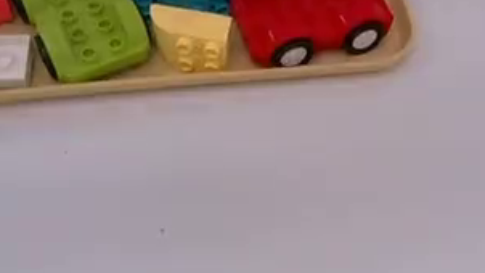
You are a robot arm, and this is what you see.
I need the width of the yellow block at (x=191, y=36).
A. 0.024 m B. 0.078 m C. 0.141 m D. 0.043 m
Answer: D
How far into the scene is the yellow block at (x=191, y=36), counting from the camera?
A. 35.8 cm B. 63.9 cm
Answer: A
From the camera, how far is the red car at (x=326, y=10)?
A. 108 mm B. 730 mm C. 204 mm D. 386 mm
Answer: D
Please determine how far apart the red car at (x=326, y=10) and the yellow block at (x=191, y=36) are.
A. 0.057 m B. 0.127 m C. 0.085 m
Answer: C
